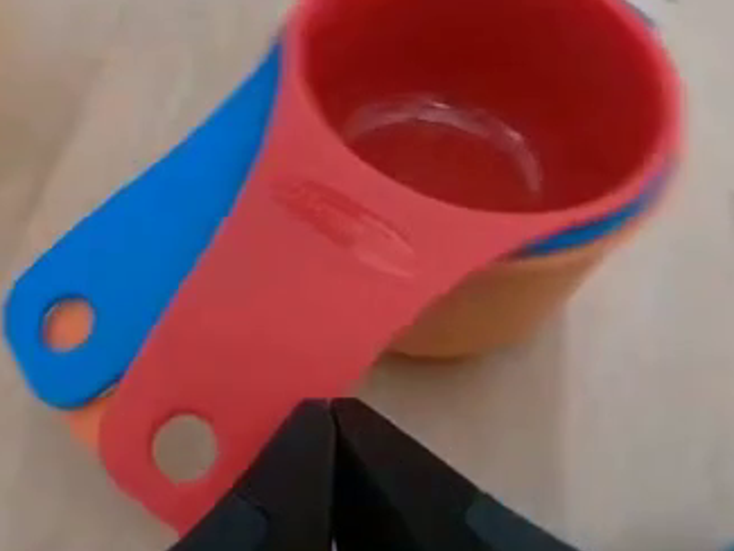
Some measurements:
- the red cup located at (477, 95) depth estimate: 179 millimetres
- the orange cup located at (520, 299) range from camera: 146 millimetres
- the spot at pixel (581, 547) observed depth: 160 millimetres
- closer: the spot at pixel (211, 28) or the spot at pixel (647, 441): the spot at pixel (647, 441)
